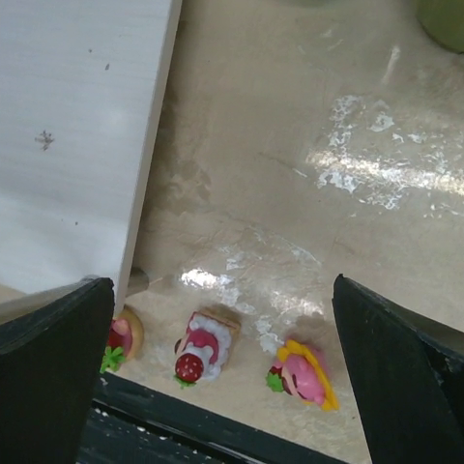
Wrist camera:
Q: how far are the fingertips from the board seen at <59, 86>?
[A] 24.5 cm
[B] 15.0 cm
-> A
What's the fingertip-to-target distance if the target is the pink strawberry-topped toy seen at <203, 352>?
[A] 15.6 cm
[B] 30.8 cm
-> A
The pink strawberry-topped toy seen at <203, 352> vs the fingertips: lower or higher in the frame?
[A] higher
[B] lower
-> B
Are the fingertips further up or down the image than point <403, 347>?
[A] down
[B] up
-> B
